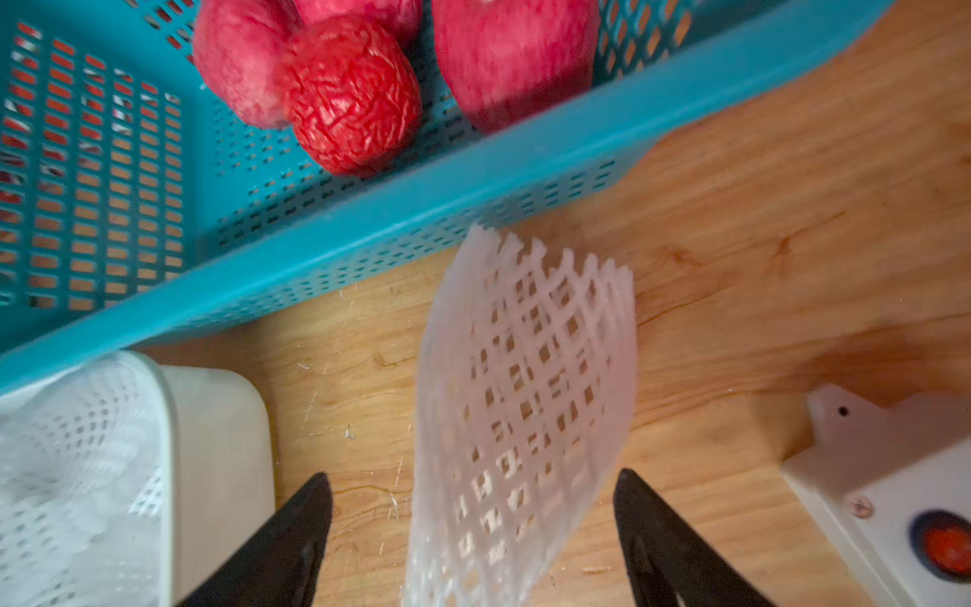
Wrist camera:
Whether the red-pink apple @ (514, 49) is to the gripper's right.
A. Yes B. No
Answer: A.
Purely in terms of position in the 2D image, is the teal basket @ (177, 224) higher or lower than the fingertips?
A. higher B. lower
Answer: A.
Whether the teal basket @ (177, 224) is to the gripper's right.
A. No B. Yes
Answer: A.
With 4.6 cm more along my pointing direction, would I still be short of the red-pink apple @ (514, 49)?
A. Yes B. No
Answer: A.
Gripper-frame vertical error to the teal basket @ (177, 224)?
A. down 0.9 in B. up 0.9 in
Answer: B.
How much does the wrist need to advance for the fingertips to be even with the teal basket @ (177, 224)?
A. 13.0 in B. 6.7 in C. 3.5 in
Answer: B.
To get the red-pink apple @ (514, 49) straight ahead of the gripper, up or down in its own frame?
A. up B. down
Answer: A.
